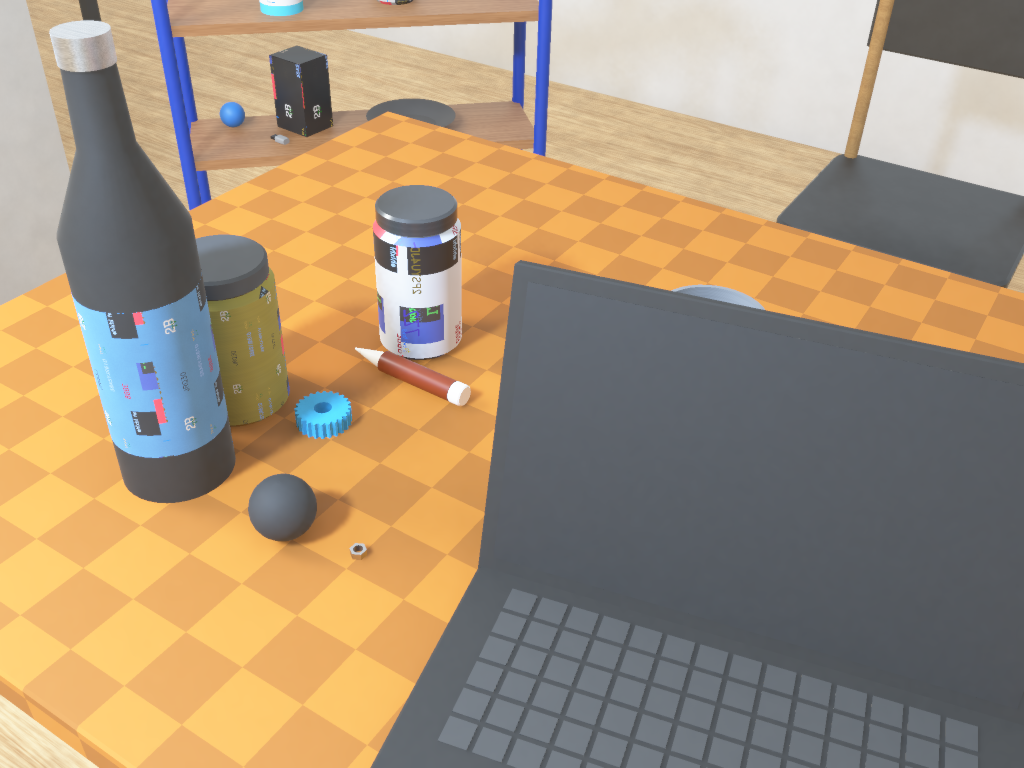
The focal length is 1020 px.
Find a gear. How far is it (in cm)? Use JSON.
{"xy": [323, 414], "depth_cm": 73.9}
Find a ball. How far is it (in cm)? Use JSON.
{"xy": [282, 507], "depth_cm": 62.8}
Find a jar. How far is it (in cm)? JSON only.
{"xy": [418, 271], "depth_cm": 76.2}
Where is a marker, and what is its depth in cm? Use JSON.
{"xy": [418, 376], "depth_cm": 77.7}
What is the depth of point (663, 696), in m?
0.55
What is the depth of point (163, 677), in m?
0.57
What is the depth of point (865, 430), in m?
0.52
